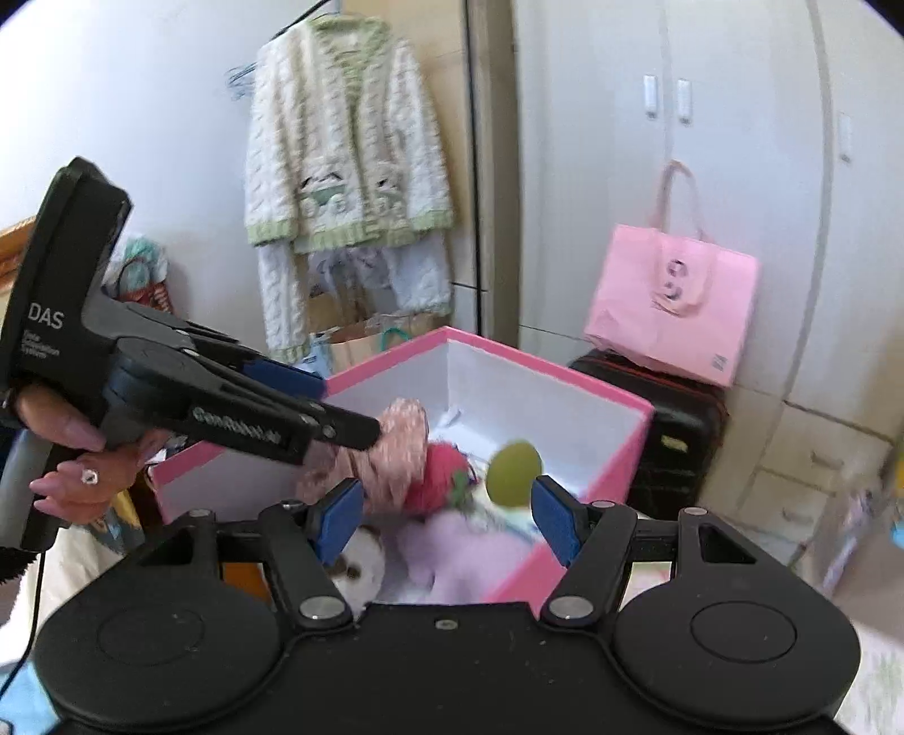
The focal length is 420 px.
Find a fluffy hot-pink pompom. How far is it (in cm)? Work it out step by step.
Pixel: (428, 496)
Edge pixels: (424, 514), (454, 445)
Size in the image = √((454 − 424)² + (514 − 445)²) = 75 px
Physical size ≈ 5.3 cm
Distance = focal length × physical size ÷ size in the image = 420 × 5.3 ÷ 75 = 29.7 cm
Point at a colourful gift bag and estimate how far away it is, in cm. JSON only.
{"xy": [673, 302], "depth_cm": 70.7}
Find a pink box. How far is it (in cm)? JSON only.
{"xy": [485, 394], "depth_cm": 39.4}
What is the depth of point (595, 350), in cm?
90.4
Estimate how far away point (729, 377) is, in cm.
64.1
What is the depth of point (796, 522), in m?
0.777
